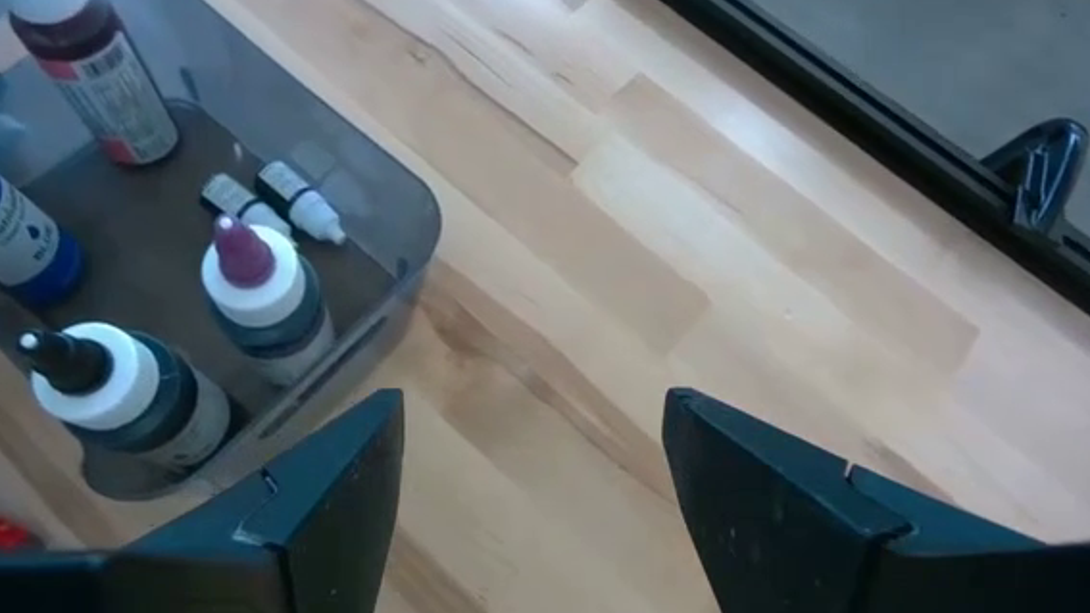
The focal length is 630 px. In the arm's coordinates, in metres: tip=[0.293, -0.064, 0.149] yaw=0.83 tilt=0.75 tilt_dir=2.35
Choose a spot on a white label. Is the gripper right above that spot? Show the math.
White label: at (12, 245)
Where the gripper would land: (496, 512)
Error right in the picture: about -0.184 m
Error up in the picture: about 0.088 m
Picture right, in the arm's axes = (cos(yaw), sin(yaw)) = (cos(0.83), sin(0.83)) = (0.675, 0.738)
Picture up, in the arm's axes = (-sin(yaw), cos(yaw)) = (-0.738, 0.675)
Move = error right * picture right + error up * picture up = -0.184 * (0.675, 0.738) + 0.088 * (-0.738, 0.675) = (-0.189, -0.076) m
Target = tip + move = (0.293, -0.064) + (-0.189, -0.076) = (0.104, -0.140) m
Distance to move = sqrt((-0.189)^2 + (-0.076)^2) = 0.204 m
Lined up (within 0.02 m)? 0.204 >= 0.02, so no
